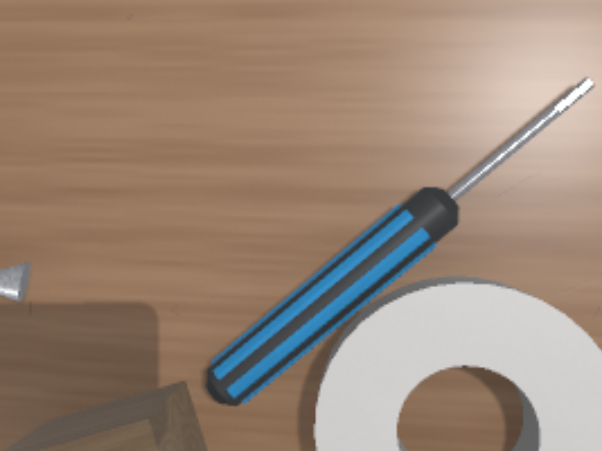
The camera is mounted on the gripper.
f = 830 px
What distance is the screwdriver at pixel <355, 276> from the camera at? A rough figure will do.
204 millimetres
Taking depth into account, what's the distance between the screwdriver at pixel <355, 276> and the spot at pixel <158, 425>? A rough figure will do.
59 millimetres
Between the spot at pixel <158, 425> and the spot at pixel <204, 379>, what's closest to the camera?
the spot at pixel <158, 425>
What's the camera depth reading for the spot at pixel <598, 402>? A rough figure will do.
196 millimetres
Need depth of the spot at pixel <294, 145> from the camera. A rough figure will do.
218 millimetres
